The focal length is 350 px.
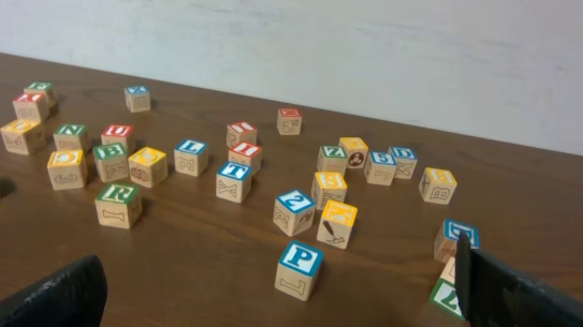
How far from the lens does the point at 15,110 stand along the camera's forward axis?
1.471 ft

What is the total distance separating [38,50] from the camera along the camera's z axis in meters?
0.659

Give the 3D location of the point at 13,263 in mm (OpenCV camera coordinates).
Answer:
(-228, 82, 275)

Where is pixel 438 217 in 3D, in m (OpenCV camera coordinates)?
(0.167, 0.061, 0.402)

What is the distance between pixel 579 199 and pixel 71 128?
2.140 feet

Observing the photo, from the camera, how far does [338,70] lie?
58.5 cm

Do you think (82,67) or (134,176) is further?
(82,67)

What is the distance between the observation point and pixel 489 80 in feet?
1.827

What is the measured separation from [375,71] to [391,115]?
8.4 cm

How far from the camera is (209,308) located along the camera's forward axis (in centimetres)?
26.7

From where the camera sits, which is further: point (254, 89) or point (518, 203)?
point (254, 89)

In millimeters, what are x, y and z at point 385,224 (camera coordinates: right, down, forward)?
(101, 66, 378)

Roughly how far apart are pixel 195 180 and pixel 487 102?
47.9 centimetres

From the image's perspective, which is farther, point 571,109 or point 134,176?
point 571,109

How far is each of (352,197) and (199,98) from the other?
336 millimetres

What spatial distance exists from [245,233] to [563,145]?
0.565 meters

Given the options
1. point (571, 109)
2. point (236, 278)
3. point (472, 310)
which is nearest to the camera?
point (472, 310)

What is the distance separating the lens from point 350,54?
56.9 cm

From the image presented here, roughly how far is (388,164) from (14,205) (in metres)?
0.402

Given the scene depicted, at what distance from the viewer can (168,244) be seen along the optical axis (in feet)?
1.031

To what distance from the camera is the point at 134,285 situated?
27.4cm

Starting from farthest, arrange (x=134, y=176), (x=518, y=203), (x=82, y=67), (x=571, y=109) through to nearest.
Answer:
1. (x=82, y=67)
2. (x=571, y=109)
3. (x=518, y=203)
4. (x=134, y=176)

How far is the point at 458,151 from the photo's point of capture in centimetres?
55.0
